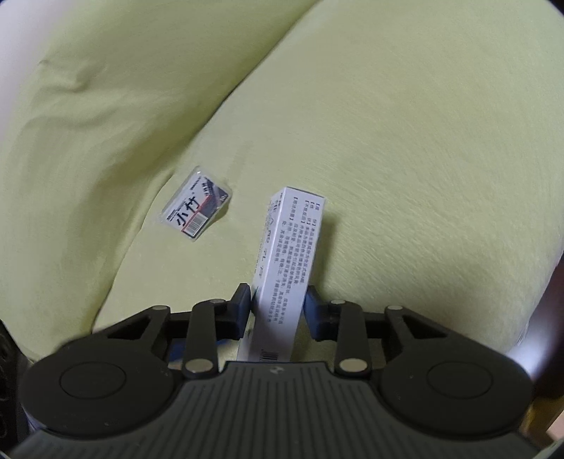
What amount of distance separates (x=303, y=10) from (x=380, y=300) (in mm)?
631

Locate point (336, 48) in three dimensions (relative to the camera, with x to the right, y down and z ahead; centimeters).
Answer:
(7.9, -24.3, 28.9)

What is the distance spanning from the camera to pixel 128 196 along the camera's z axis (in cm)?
49.5

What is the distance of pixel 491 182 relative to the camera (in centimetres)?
11.3

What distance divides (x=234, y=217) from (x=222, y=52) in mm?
397

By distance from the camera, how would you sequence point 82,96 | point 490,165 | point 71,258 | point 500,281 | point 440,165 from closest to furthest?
point 500,281
point 490,165
point 440,165
point 82,96
point 71,258

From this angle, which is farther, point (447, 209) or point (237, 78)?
point (237, 78)

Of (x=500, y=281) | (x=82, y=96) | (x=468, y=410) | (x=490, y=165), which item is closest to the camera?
(x=468, y=410)

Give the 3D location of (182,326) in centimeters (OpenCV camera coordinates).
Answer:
(-3.4, 3.5, 8.3)

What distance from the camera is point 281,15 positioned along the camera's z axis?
17.24 inches

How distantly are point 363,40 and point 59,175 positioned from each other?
608 mm

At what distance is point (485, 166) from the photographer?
118 mm

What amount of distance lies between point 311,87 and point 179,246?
27.0 centimetres

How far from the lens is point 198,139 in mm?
525

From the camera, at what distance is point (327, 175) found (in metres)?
0.199

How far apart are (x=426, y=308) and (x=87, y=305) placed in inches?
27.47

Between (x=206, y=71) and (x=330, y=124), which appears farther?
(x=206, y=71)

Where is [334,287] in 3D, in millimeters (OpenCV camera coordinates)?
(35, 37, 156)

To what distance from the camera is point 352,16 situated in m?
0.311

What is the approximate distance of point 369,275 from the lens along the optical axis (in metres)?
0.146

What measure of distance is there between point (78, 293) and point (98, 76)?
49.6 centimetres

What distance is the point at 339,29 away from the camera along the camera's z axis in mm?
314
